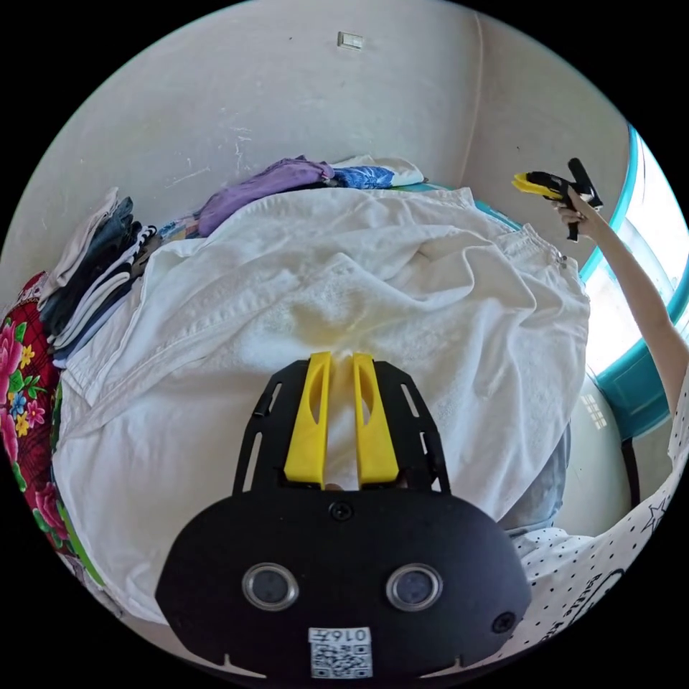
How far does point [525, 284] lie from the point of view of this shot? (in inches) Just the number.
8.9

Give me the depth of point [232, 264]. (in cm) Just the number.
30.7

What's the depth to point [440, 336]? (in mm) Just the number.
217

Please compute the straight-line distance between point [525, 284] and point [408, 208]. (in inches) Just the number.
12.3

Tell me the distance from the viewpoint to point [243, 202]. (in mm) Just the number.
441

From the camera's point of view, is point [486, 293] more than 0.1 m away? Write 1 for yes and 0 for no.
1

